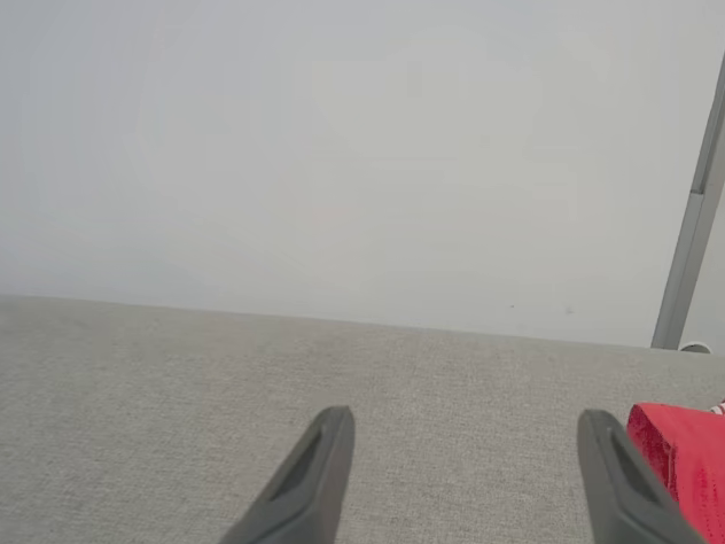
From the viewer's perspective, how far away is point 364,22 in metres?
0.548

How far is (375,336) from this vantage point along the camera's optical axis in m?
0.430

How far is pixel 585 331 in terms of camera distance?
614 millimetres

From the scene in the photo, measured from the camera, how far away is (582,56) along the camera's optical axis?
1.712 ft

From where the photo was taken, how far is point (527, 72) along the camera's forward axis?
536 mm

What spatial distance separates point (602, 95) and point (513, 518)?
1.419 feet

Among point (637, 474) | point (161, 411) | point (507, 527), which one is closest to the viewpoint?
point (637, 474)

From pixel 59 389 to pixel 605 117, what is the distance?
1.662 feet

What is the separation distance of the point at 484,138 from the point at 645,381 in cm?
30.0

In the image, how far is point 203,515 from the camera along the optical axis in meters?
0.263

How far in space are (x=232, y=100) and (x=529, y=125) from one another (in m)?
0.295

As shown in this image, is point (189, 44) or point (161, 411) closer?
point (161, 411)

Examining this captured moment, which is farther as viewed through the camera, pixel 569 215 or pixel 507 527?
pixel 569 215

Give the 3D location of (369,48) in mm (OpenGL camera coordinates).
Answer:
(9, 208, -556)

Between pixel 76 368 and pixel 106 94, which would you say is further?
pixel 106 94

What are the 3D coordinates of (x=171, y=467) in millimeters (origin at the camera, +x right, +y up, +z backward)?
(-95, -99, -294)

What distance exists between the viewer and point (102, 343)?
437 millimetres

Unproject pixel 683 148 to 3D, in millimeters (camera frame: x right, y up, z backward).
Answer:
(319, 125, -531)

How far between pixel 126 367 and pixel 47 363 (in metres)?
0.060

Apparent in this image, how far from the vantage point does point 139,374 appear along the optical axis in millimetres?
386

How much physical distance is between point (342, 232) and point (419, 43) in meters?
0.205

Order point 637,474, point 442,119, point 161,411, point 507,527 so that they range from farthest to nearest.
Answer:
point 442,119 → point 161,411 → point 507,527 → point 637,474

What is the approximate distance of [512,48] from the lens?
531 millimetres
